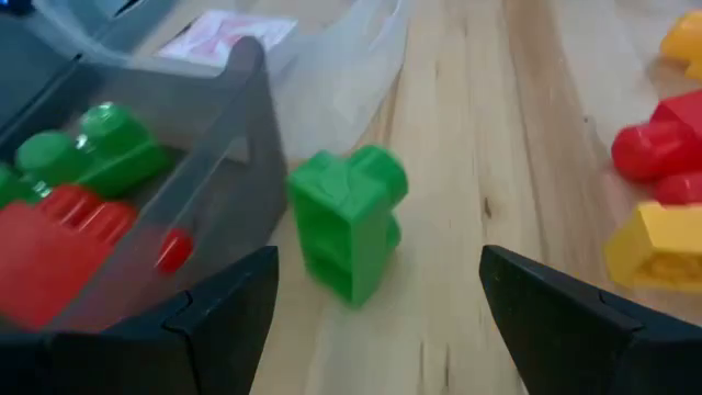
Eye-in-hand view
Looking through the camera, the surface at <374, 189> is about five inches away.
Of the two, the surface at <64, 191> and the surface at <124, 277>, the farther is the surface at <64, 191>.
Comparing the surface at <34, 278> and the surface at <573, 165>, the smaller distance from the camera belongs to the surface at <34, 278>.
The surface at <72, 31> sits eight inches from the camera.
